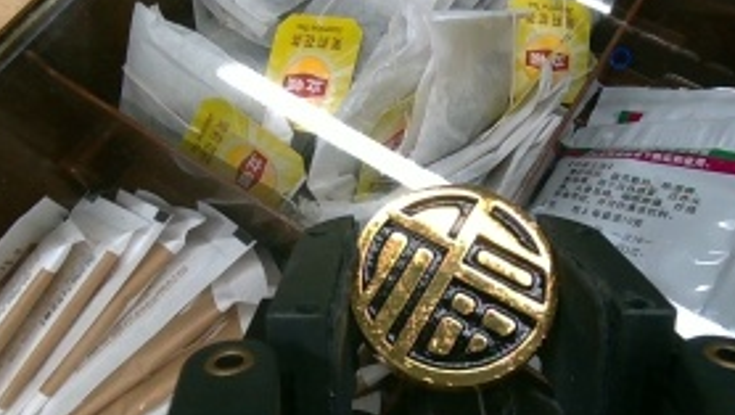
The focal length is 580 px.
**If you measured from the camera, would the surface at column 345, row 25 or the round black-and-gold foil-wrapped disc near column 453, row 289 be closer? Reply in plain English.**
I'd say the round black-and-gold foil-wrapped disc near column 453, row 289.

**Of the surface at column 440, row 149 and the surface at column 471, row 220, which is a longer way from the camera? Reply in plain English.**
The surface at column 440, row 149, it's more distant.

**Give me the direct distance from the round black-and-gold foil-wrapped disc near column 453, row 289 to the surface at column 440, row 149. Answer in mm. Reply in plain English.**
Just about 65 mm.

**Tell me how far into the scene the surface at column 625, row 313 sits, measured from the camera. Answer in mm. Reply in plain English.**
Somewhere near 67 mm.

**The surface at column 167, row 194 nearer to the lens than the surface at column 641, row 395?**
no

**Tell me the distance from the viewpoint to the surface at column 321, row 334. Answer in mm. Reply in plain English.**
71 mm from the camera.

